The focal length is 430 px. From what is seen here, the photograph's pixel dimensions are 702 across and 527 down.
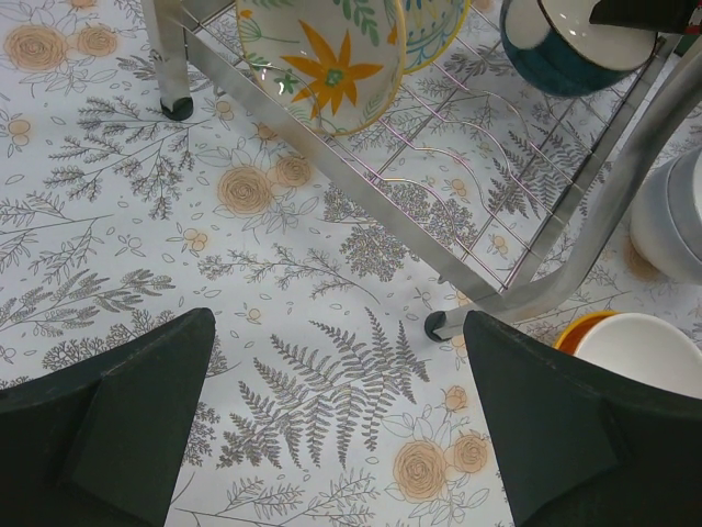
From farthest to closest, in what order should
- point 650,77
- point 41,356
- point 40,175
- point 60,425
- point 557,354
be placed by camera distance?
point 650,77
point 40,175
point 41,356
point 557,354
point 60,425

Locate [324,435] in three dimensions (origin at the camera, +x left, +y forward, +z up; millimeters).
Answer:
(12, 290, -113)

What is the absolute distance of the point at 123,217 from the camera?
11.58 inches

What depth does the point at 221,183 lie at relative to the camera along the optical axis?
317 mm

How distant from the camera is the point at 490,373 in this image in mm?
126

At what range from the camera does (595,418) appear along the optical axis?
0.074m

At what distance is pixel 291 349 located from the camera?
0.299 metres

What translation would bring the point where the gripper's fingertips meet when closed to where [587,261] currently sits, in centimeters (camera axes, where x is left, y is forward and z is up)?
(-9.5, 1.5, 2.0)

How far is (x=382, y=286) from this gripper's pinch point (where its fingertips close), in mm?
181

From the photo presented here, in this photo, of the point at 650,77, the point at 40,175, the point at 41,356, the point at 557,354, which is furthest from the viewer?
the point at 650,77

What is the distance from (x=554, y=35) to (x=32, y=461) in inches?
13.51

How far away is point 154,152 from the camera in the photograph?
0.311m

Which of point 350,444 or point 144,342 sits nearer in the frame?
point 144,342

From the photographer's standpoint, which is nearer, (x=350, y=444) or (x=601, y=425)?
(x=601, y=425)

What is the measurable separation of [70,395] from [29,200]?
271 millimetres

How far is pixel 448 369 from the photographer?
12.76 inches

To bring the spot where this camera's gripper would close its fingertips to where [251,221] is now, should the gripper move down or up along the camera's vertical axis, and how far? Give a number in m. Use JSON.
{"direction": "up", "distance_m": 0.052}

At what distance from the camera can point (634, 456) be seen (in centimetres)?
6.4

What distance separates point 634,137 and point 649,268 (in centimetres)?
34.4

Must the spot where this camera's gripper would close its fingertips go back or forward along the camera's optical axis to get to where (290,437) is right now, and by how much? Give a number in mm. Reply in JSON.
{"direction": "forward", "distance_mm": 135}

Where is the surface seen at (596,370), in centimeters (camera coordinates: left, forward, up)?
(-5.5, 9.2, -2.2)

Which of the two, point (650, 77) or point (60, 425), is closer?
point (60, 425)

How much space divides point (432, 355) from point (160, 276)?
0.666ft

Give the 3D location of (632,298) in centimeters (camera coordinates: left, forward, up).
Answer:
(-26.2, 38.5, -2.8)

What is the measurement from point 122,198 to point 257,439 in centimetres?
18.8

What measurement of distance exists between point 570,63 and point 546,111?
0.135 m

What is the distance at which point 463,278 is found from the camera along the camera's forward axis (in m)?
0.273
